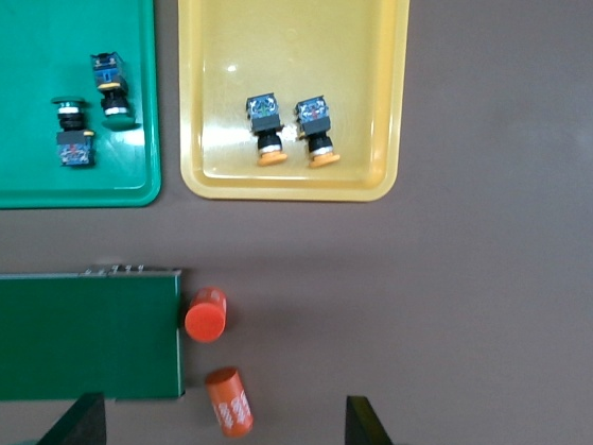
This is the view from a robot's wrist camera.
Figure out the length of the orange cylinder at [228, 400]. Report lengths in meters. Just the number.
0.089
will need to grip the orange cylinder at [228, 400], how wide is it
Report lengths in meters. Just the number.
0.044
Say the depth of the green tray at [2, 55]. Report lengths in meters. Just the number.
0.485
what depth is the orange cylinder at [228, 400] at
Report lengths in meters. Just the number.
0.532
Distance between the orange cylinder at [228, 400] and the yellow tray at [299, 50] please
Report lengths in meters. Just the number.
0.450
